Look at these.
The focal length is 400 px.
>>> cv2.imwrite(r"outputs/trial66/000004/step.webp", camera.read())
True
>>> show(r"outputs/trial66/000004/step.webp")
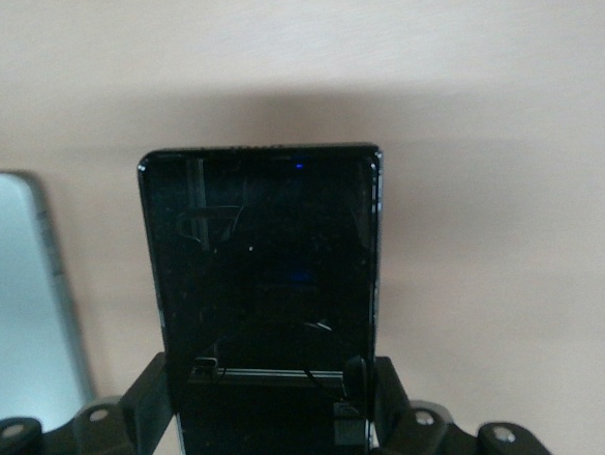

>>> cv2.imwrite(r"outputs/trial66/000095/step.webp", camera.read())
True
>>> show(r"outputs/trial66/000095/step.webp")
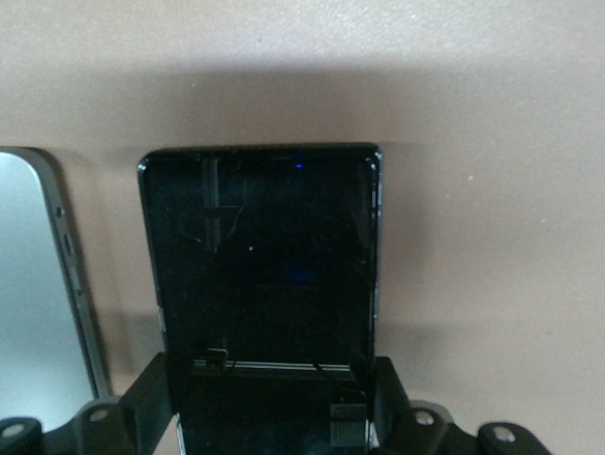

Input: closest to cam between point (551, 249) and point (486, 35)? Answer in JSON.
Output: {"estimate": "point (486, 35)"}
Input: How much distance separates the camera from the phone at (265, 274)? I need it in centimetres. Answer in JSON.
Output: {"estimate_cm": 12.2}
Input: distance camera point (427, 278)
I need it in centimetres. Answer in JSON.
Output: {"estimate_cm": 14.1}
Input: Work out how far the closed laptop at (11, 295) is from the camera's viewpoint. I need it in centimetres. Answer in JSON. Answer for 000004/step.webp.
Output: {"estimate_cm": 20.9}
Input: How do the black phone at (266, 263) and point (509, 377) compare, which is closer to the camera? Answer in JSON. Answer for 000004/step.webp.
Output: {"estimate": "black phone at (266, 263)"}
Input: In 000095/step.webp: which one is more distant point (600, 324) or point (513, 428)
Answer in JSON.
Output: {"estimate": "point (600, 324)"}
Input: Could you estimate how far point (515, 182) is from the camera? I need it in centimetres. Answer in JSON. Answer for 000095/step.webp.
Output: {"estimate_cm": 12.7}
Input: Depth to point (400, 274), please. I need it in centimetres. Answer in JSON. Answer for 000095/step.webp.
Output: {"estimate_cm": 14.2}
